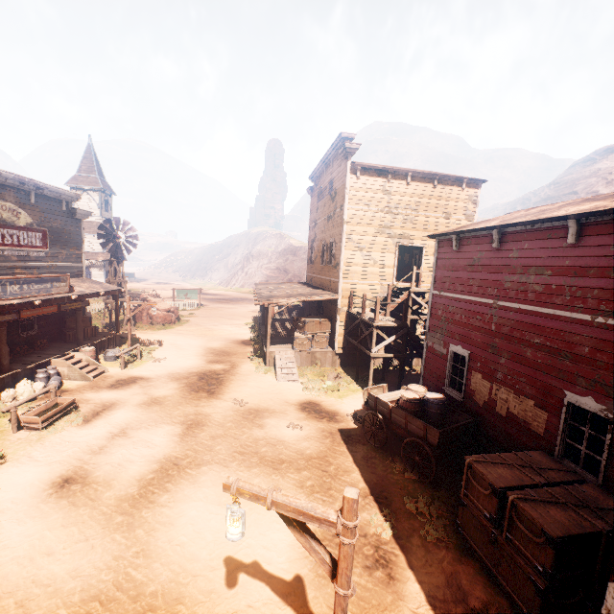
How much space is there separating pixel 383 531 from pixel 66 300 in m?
15.7

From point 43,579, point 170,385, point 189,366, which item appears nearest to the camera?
point 43,579

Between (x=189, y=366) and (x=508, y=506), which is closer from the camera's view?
(x=508, y=506)

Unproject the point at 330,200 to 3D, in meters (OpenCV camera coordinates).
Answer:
(1.49, -6.74, 19.52)

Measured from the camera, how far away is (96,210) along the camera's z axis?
122 feet

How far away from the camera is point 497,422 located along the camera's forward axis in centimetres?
857

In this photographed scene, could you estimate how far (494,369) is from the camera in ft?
28.7

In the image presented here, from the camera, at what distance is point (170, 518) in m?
6.86

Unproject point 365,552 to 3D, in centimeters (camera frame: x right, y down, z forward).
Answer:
(119, 505, 632)

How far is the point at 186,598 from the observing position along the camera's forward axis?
5.27 metres

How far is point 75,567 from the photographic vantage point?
224 inches

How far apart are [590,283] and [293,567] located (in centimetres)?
825

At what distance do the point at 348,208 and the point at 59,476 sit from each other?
51.1ft

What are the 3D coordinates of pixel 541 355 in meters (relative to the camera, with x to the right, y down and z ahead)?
(5.61, 1.16, 7.34)

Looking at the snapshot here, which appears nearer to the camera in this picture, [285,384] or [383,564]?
[383,564]

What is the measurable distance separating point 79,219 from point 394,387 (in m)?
19.7

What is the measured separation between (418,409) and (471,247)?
5354 millimetres

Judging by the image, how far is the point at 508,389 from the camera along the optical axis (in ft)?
26.9

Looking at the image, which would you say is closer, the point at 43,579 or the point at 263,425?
the point at 43,579

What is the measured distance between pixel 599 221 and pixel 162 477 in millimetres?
11742

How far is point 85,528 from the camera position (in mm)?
6500

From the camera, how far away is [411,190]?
17.0 metres

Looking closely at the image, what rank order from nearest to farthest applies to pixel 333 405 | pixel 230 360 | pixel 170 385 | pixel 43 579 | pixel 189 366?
1. pixel 43 579
2. pixel 333 405
3. pixel 170 385
4. pixel 189 366
5. pixel 230 360
